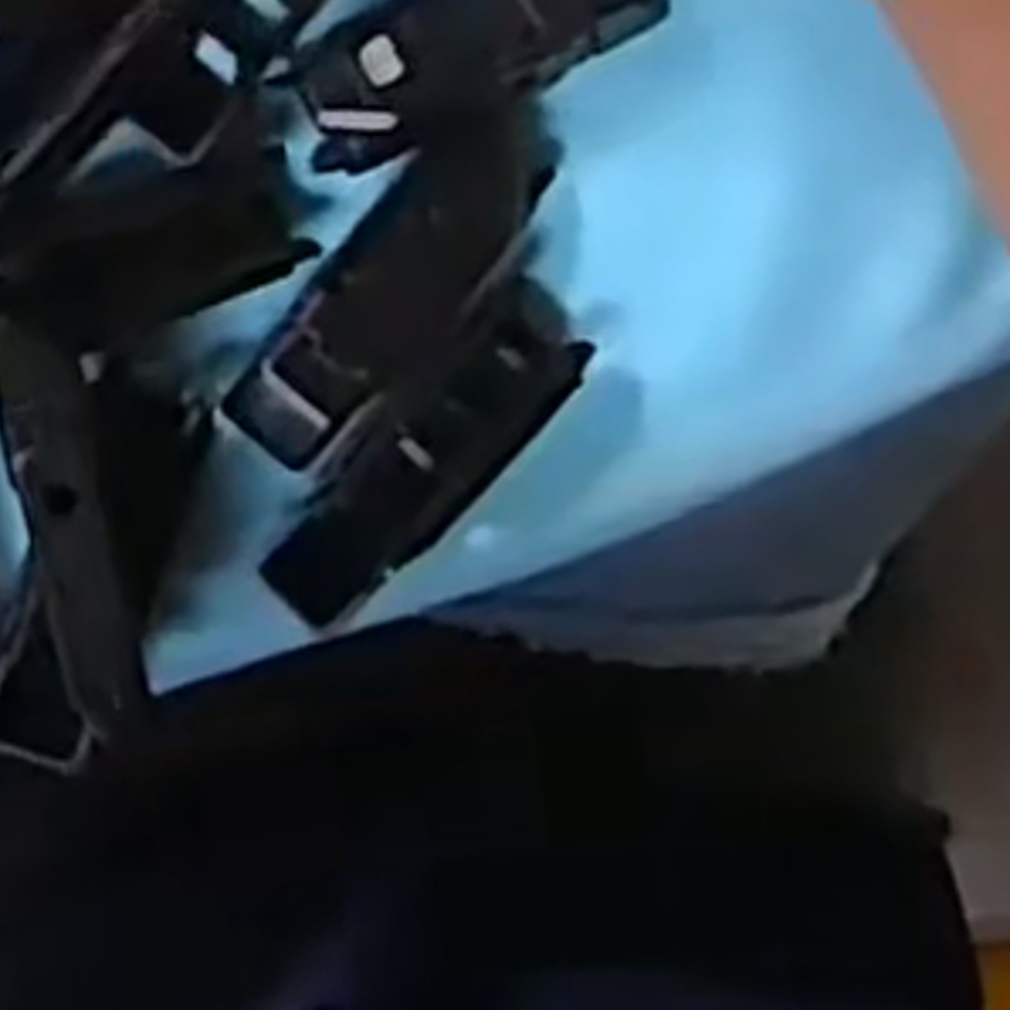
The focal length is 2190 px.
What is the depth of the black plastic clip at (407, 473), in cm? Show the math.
Edges: (562, 311), (285, 604)
Real size ≈ 6.8 cm
Size in the image = √((562 − 285)² + (604 − 311)²) = 403 px
Depth = focal length × real size / size in the image = 2190 × 6.8 / 403 = 37.0 cm
